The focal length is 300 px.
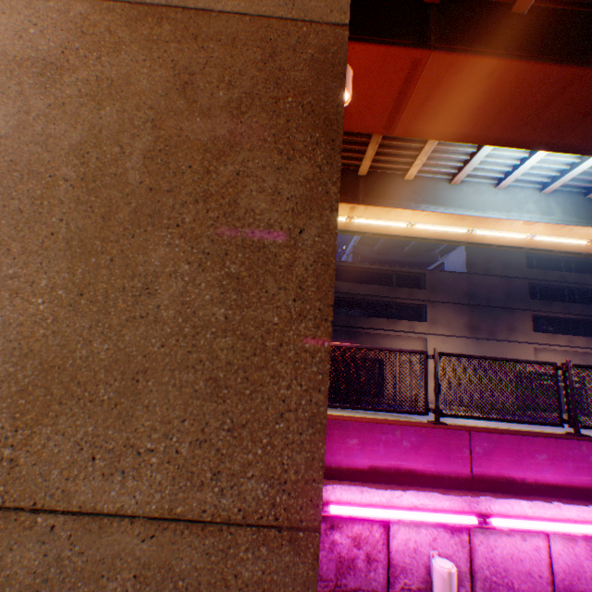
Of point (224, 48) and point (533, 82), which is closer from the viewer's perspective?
point (224, 48)

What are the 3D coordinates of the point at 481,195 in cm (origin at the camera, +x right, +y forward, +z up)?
(700, 1117, 379)

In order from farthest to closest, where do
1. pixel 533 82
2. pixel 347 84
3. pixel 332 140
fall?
pixel 533 82 → pixel 347 84 → pixel 332 140

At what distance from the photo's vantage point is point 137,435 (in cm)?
69

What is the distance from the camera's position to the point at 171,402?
0.71m

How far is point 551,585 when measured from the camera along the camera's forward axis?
4270 millimetres

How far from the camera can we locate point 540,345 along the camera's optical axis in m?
26.3

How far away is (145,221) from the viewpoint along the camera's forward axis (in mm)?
813

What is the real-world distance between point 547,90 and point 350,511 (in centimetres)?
873

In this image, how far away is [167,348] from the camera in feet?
2.42

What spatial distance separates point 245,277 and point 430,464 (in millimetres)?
5191

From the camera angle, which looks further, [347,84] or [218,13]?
[347,84]

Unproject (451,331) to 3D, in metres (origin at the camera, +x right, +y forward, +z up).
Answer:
(13.83, 26.27, -3.16)

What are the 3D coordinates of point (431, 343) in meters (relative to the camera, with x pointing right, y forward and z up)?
(11.87, 25.94, -4.17)

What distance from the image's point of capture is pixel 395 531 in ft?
14.3

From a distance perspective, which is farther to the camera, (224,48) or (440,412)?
(440,412)

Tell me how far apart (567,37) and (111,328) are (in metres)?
9.31

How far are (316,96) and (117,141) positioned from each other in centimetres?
62

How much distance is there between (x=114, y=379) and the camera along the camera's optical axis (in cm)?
72

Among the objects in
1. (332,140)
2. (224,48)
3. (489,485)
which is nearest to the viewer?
(332,140)

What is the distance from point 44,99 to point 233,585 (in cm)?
138

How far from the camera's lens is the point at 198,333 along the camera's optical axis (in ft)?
2.46

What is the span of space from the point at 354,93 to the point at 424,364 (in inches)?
235
